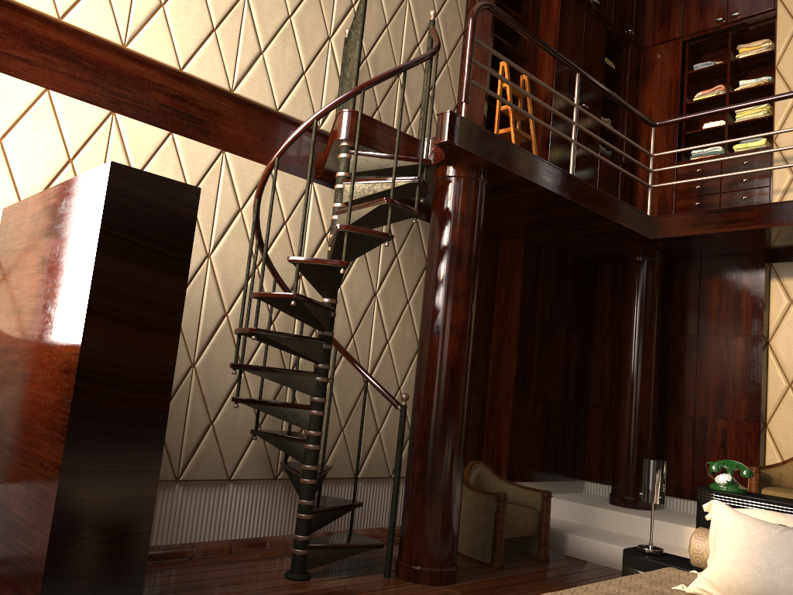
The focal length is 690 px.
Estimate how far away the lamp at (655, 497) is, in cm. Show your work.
Edges: (653, 459), (650, 554)
True size: about 40.9 cm
Size in the image = sqrt((653 - 650)^2 + (554 - 459)^2) = 95 px
Distance from the camera = focal length * true size / size in the image = 690 * 40.9 / 95 = 297.1 cm
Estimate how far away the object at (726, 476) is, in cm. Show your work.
Edges: (709, 474), (753, 474)
True size: about 19.2 cm
Size in the image = 753 - 709 = 44 px
Distance from the camera = focal length * true size / size in the image = 690 * 19.2 / 44 = 301.1 cm
